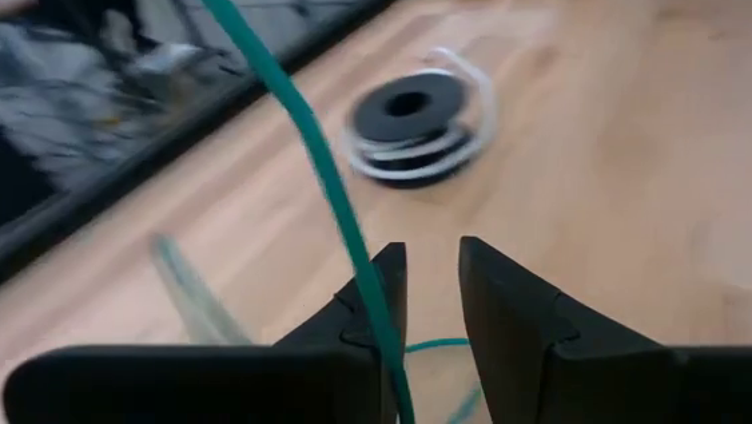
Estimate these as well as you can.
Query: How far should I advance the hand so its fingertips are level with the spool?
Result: approx. 0.126 m
